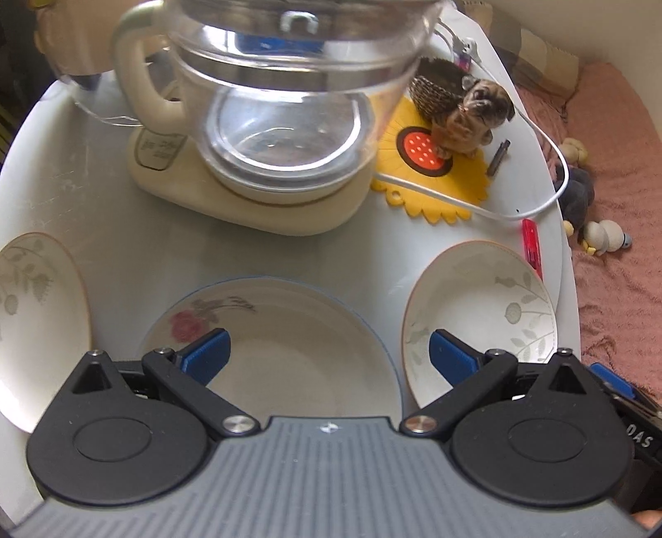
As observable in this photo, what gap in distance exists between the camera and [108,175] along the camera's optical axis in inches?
9.46

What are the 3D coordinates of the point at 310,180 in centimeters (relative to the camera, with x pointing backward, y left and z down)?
(-20.5, 1.3, -5.4)

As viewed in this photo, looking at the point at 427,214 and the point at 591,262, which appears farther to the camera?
the point at 591,262

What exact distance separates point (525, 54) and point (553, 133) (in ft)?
1.30

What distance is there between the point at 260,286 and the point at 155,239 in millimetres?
109

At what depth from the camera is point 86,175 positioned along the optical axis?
0.24 m

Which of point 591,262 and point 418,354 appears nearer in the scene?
point 418,354

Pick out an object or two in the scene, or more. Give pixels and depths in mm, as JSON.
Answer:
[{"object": "rose-patterned plate", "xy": [290, 331], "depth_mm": 204}, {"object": "round white table", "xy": [83, 174], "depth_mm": 235}]

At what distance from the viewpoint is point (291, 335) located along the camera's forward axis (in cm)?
20.3

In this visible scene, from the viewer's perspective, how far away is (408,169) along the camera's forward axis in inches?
11.68

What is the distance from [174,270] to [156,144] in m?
0.11

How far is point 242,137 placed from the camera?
0.20 m

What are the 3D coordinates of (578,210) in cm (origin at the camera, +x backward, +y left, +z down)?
(-80.9, -86.0, -17.3)

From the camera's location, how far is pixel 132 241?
0.23 meters

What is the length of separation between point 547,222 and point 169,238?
423mm

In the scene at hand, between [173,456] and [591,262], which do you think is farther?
[591,262]

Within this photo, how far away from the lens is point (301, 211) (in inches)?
8.86

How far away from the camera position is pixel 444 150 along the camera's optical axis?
0.30 metres
